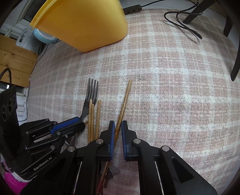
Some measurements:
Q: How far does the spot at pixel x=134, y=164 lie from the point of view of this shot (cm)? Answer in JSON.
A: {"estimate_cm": 11.1}
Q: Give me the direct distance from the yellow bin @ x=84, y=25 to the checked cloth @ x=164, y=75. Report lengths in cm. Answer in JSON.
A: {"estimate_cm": 13.8}
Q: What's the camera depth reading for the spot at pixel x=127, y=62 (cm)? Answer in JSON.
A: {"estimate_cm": 13.7}
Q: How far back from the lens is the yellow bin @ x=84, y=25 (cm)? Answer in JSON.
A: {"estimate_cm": 9.6}
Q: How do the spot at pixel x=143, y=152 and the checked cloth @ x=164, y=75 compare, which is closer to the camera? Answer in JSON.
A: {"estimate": "spot at pixel x=143, y=152"}
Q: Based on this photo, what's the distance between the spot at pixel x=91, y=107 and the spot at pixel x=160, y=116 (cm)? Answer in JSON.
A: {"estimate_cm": 10.4}
